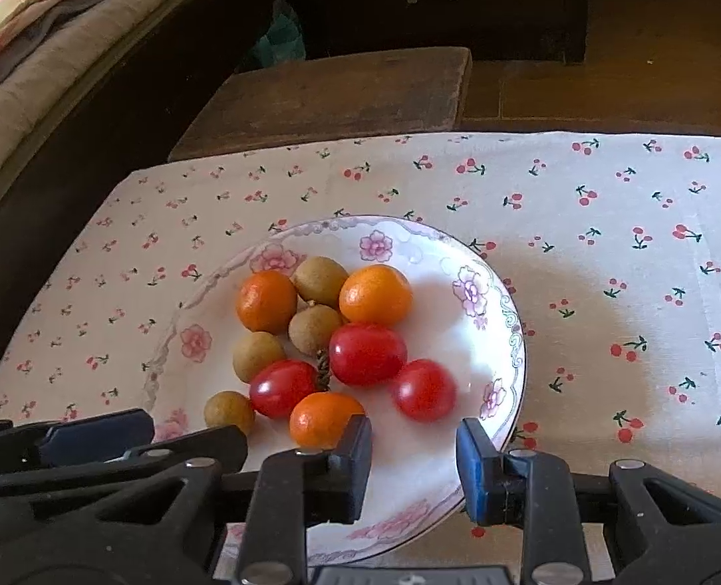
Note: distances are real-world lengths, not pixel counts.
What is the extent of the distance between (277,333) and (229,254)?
10.8cm

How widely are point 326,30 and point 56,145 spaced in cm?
62.1

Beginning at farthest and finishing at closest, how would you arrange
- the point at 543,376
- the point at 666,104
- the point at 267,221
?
the point at 666,104, the point at 267,221, the point at 543,376

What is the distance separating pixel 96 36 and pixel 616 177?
532 mm

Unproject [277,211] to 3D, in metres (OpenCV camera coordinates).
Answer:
(-0.060, -0.058, 0.353)

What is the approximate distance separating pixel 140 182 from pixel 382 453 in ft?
1.190

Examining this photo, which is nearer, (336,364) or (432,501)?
(432,501)

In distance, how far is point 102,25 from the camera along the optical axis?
445 mm

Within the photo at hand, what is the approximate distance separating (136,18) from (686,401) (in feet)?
2.154

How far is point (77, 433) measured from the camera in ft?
0.531

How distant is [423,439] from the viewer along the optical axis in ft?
0.683

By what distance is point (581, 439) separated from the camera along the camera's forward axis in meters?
0.193

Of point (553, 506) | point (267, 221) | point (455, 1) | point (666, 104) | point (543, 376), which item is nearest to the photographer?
point (553, 506)

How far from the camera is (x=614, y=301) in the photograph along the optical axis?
23.1 cm

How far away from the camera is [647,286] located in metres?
0.230

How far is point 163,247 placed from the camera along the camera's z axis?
0.360 metres

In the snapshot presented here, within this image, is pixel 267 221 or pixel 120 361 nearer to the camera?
pixel 120 361

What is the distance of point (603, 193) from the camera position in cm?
27.9

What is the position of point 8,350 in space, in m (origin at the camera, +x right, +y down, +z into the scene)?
(-0.295, 0.044, 0.334)

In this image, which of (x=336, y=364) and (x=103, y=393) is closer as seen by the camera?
(x=336, y=364)

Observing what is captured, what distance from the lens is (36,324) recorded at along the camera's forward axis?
34.2 centimetres

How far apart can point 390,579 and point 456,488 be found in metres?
0.124

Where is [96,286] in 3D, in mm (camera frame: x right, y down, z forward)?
(-208, -7, 351)
